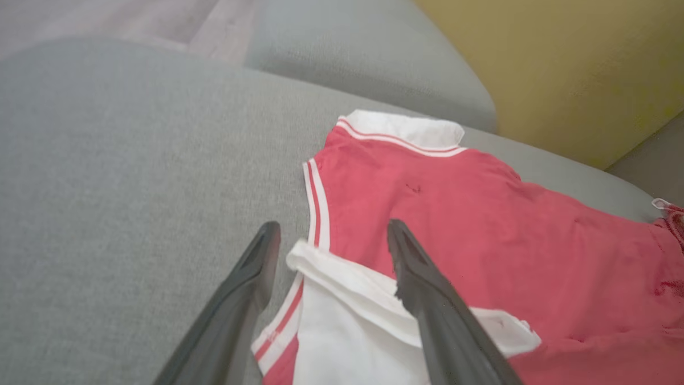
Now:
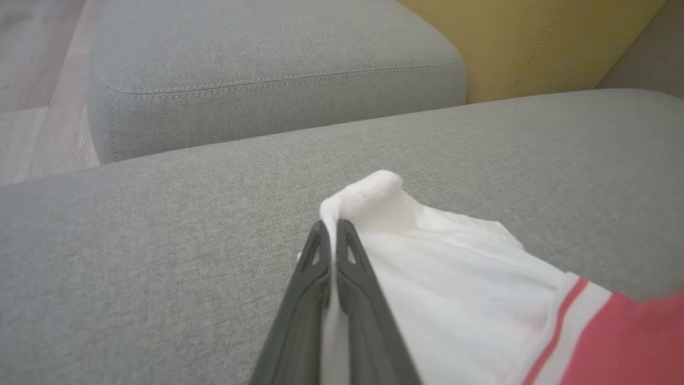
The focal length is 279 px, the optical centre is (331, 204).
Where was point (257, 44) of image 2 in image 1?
[365, 52]
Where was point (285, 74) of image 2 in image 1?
[374, 74]
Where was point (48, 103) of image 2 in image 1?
[188, 43]
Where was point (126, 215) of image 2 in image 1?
[297, 91]
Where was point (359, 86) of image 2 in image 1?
[416, 100]
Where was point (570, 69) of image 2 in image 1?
[575, 148]
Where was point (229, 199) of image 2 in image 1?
[340, 103]
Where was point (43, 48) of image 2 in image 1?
[193, 3]
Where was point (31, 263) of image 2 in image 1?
[261, 88]
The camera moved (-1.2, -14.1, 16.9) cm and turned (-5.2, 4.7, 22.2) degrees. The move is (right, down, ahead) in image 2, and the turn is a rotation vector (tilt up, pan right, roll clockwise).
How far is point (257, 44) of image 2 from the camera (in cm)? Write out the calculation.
Match in image 1: (365, 52)
Lens distortion: small
With the camera's turn undone = (365, 52) rotated by (5.2, -4.7, -22.2) degrees = (275, 20)
Shift in y = 20 - 44 = -24 px
Pixels from centre = 20 - 204 = -184 px
Depth = (focal length * move down - pixels from centre * move ahead) / shift = (279 * (-14.1) - (-184) * 16.9) / (-24) = (-3933.9 - (-3109.6)) / (-24) = -824.3 / (-24) = 34.3 cm
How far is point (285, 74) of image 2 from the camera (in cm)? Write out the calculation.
Match in image 1: (374, 74)
Lens distortion: small
With the camera's turn undone = (374, 74) rotated by (5.2, -4.7, -22.2) degrees = (293, 40)
Shift in y = 40 - 74 = -34 px
Pixels from centre = 40 - 204 = -164 px
Depth = (focal length * move down - pixels from centre * move ahead) / shift = (279 * (-14.1) - (-164) * 16.9) / (-34) = (-3933.9 - (-2771.6)) / (-34) = -1162.3 / (-34) = 34.2 cm
